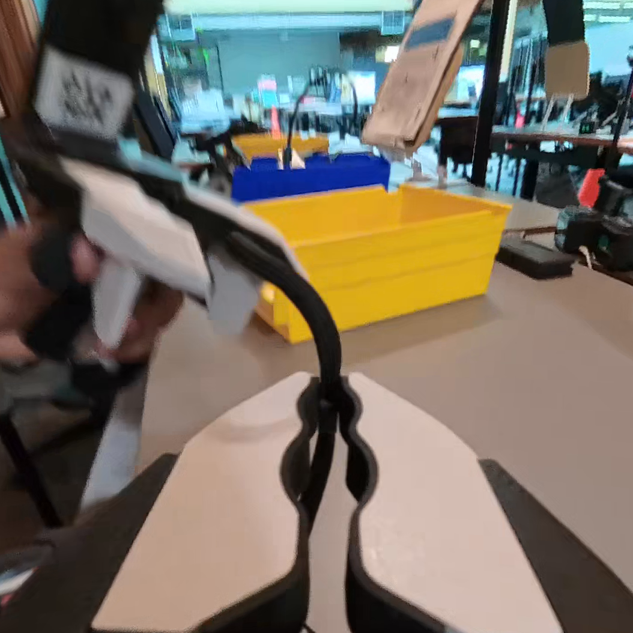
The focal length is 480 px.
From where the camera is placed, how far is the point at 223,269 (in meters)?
0.25

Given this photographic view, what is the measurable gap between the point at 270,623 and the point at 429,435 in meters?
0.05

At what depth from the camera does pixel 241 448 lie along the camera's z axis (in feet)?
0.31

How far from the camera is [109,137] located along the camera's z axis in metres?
0.28

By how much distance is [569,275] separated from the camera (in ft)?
2.14

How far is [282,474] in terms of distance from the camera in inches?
3.47

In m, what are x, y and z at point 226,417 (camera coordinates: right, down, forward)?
(-0.020, 0.024, 0.106)

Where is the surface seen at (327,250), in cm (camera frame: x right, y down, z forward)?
(1.1, -5.4, 46.9)

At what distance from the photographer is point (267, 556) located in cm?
6.9

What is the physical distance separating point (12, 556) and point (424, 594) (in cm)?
38.2

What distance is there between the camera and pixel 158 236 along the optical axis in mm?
177

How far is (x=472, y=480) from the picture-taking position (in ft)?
0.28

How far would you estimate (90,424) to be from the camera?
152.4 centimetres

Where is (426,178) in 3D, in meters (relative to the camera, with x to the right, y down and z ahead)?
(0.303, -0.351, 1.400)
